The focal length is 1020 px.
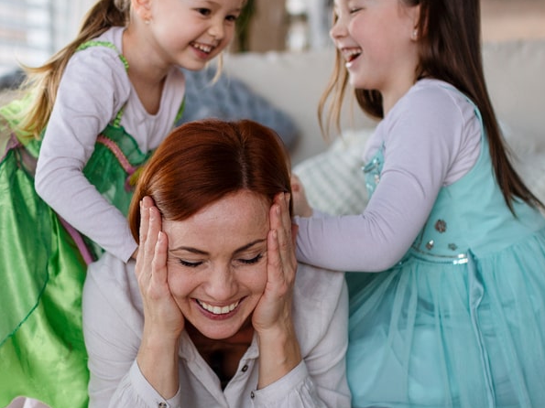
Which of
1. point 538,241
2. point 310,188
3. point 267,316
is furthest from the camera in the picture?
point 310,188

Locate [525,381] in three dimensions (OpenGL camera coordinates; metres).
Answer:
(0.36, -0.25, -1.47)

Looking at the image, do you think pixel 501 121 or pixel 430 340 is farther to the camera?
pixel 501 121

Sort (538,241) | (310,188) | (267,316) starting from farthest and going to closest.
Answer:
(310,188)
(538,241)
(267,316)

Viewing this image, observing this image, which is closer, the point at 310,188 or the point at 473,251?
the point at 473,251

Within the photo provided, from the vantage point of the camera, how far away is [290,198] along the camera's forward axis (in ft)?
4.52

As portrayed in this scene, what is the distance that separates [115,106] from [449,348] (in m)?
0.63

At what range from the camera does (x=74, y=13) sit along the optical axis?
12.8 feet

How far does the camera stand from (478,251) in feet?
4.99

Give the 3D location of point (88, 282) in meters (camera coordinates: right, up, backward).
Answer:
(-0.26, -0.11, -1.43)

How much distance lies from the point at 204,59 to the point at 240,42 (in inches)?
102

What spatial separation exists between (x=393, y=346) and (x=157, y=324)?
0.37m

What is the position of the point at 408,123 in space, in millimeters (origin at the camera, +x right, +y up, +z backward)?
(189, 113, -1462)

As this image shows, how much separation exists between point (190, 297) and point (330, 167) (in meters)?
1.35

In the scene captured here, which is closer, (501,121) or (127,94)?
(127,94)

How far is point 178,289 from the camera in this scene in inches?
50.6

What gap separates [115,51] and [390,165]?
477 millimetres

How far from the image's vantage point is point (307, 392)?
1.33 metres

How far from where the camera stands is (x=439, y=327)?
1.48m

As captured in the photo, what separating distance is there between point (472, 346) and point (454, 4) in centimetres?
52

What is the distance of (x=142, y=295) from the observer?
1.32 m

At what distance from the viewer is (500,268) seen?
1519 millimetres

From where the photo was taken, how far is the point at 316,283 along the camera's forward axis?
1427 mm
